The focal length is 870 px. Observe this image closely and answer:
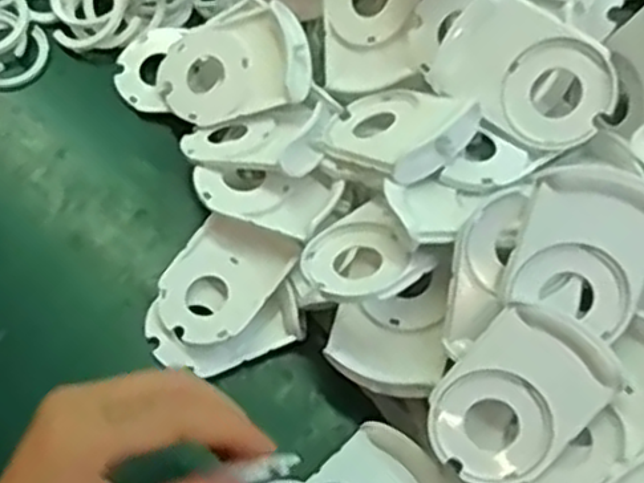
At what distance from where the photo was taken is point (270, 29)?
0.50 m

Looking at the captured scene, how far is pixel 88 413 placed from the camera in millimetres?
322

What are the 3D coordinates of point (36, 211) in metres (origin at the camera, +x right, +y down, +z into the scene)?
(-0.164, -0.018, 0.485)

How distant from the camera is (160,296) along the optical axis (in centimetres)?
46.4

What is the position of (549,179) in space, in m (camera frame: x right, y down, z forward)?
(0.096, -0.026, 0.388)

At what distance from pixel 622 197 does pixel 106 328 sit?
0.26 meters

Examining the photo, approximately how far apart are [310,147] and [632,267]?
17.0 centimetres

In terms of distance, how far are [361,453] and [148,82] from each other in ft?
0.84

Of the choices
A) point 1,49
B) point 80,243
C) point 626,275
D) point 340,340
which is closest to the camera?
point 626,275

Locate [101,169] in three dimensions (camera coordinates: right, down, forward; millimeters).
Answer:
(-131, -43, 507)

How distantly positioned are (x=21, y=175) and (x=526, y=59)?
11.23 inches

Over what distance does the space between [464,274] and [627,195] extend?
7.5 cm

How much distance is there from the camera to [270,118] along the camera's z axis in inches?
19.37

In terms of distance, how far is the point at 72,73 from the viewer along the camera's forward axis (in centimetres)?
53.5

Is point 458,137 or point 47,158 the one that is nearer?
point 458,137

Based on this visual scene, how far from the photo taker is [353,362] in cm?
43.1

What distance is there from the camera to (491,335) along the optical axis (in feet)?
1.29

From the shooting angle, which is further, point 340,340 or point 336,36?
point 336,36

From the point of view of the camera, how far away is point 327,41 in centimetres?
51.3

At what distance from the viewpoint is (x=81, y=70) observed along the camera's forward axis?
53.5 cm

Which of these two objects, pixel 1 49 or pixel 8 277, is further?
pixel 1 49

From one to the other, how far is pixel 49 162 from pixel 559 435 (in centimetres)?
31.8

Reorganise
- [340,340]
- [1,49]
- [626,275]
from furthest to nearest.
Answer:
[1,49] > [340,340] > [626,275]
